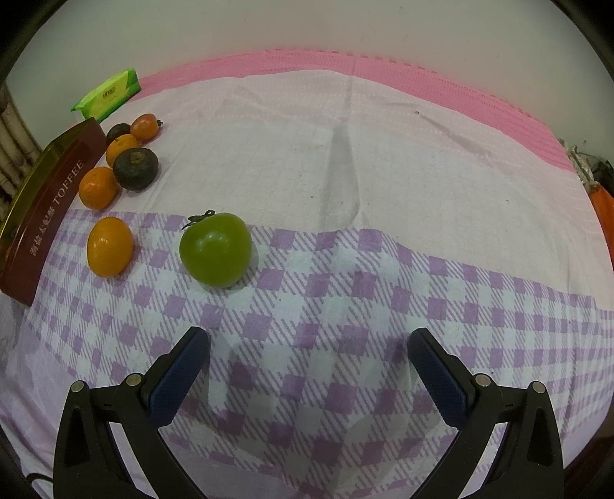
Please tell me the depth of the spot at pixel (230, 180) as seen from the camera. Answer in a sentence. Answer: The distance from the camera to the spot at pixel (230, 180) is 15.2 cm.
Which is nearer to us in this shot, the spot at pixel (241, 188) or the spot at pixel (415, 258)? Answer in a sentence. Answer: Comparing the spot at pixel (241, 188) and the spot at pixel (415, 258), the smaller distance from the camera belongs to the spot at pixel (415, 258).
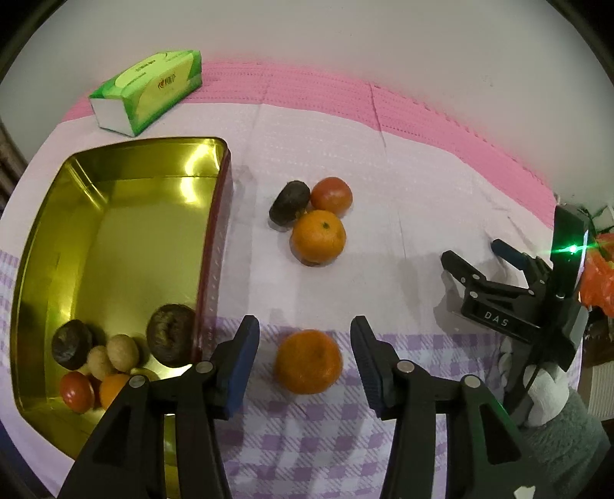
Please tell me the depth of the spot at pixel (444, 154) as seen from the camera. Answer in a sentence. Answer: The distance from the camera to the spot at pixel (444, 154) is 26.5 cm.
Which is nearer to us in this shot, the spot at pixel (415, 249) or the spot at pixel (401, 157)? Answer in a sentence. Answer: Comparing the spot at pixel (415, 249) and the spot at pixel (401, 157), the smaller distance from the camera belongs to the spot at pixel (415, 249).
